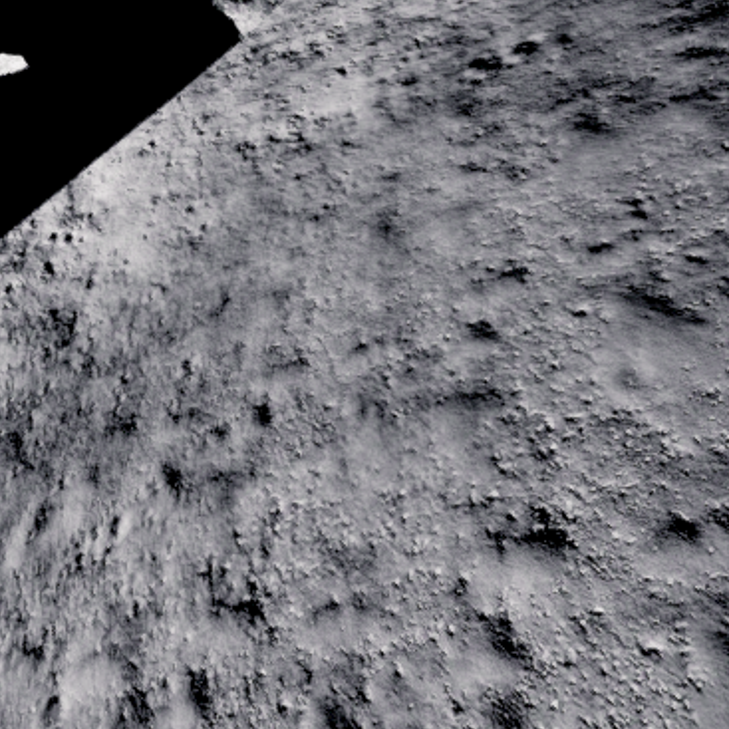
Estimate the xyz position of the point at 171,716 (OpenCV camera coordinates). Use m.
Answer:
(-2.28, 4.24, 8.30)

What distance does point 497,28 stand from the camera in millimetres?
14340

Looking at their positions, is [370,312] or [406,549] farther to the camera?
[370,312]

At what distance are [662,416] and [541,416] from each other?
1433 millimetres

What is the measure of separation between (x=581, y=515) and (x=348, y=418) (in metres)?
4.06

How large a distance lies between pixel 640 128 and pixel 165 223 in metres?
13.5

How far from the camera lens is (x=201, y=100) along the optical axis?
23.8 m

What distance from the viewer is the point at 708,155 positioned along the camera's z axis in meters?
8.12

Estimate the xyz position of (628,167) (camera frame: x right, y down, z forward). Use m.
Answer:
(3.97, -2.95, 8.98)

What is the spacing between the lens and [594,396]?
7184mm

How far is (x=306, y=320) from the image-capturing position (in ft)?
38.8

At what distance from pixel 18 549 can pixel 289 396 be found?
6064mm

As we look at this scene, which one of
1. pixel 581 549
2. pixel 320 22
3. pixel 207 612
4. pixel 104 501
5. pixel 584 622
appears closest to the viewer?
pixel 584 622

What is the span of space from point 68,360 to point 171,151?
29.3 ft

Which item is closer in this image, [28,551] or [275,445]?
[275,445]

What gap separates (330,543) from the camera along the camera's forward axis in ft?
27.6

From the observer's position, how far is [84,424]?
1420 cm

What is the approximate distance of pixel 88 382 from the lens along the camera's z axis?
1523 cm

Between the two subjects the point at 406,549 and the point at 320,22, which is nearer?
the point at 406,549

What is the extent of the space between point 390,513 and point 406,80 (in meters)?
11.7

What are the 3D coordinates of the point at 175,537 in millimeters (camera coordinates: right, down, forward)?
(-2833, 2620, 10314)

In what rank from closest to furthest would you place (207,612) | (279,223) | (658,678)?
(658,678) → (207,612) → (279,223)

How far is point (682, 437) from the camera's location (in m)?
6.24
